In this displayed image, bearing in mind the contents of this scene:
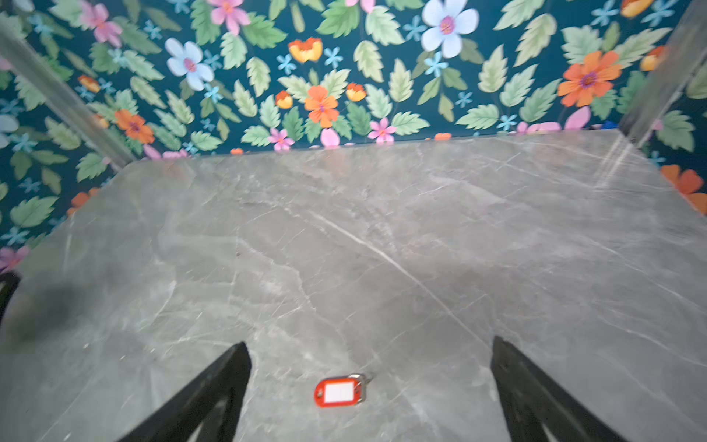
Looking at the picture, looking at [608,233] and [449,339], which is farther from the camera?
[608,233]

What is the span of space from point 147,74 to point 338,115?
16.27 inches

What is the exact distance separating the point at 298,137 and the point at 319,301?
39.2 centimetres

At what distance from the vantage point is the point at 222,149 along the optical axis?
635 mm

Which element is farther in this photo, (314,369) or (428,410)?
(314,369)

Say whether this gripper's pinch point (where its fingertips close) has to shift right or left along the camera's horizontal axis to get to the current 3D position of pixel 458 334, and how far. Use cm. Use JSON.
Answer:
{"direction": "right", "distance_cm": 9.8}

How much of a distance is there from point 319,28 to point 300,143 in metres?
0.229

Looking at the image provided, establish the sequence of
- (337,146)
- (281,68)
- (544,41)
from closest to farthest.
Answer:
(544,41), (281,68), (337,146)

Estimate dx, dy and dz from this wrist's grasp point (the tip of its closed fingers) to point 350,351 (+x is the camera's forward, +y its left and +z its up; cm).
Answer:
(18.6, 2.2, -9.6)

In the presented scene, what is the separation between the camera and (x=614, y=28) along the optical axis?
38.6 cm

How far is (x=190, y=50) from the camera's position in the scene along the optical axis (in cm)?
48.2

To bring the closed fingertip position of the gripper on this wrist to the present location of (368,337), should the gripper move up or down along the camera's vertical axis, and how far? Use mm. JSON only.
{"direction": "down", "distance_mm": 84}

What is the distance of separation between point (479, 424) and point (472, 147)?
0.469 m

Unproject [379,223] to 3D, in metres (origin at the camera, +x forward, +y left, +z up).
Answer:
(0.393, -0.015, -0.015)

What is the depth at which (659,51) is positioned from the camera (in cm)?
39.8

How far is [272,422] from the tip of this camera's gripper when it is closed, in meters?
0.234

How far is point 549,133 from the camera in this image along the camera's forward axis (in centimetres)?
47.3

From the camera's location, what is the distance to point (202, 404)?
0.070 metres

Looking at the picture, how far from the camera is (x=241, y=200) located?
18.99 inches

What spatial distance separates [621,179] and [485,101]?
0.804ft

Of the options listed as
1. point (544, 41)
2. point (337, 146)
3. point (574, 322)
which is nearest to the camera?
point (574, 322)

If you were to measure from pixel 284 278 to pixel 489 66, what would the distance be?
0.478m

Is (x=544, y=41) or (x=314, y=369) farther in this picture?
(x=544, y=41)

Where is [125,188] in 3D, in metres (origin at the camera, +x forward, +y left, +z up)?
(0.579, 0.574, 0.054)

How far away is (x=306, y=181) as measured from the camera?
490mm

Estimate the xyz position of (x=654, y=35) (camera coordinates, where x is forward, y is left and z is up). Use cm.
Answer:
(38.5, -44.2, 26.0)

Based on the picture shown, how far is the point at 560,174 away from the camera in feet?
1.322
